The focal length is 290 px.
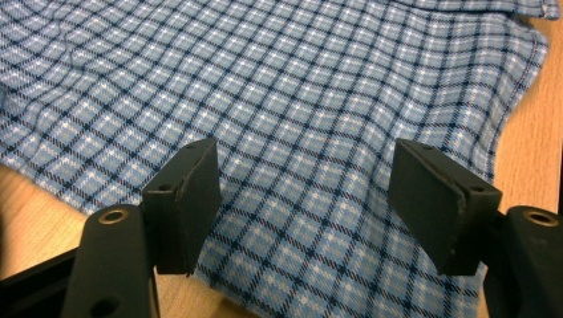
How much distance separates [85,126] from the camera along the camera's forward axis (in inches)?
5.57

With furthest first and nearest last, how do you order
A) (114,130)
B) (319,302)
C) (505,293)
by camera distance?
(114,130) > (319,302) > (505,293)

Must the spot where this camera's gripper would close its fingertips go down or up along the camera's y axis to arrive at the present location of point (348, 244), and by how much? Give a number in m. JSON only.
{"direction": "down", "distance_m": 0.033}

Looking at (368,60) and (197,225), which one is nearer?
(197,225)

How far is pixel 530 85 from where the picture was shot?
0.517 feet

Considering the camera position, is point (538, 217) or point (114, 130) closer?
point (538, 217)

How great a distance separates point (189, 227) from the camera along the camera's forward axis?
0.07m

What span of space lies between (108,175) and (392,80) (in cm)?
14.9

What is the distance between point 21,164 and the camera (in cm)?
13.2

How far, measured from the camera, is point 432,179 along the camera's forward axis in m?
0.08

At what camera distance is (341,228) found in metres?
0.12

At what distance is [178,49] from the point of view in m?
0.16

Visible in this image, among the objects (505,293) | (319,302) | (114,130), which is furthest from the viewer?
(114,130)

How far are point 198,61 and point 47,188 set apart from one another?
0.10 metres

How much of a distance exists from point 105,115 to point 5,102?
5.0 cm

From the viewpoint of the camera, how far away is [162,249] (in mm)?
73

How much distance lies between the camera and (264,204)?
0.413 ft

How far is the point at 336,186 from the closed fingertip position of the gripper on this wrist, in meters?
0.02

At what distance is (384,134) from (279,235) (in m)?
0.07

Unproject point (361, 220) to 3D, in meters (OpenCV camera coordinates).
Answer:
(0.034, 0.026, 0.122)

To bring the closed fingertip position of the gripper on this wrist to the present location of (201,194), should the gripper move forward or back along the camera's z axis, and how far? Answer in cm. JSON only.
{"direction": "back", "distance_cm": 2.8}

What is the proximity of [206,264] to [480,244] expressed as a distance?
9.5 cm

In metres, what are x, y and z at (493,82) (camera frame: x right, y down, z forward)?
(0.105, -0.038, 0.142)

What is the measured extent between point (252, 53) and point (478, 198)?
5.16 inches

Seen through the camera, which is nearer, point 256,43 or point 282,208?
point 282,208

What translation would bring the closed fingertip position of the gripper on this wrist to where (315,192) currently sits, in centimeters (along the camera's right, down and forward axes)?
(0.5, 1.3, 1.5)

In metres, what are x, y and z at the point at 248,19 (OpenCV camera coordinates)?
(-0.019, -0.083, 0.170)
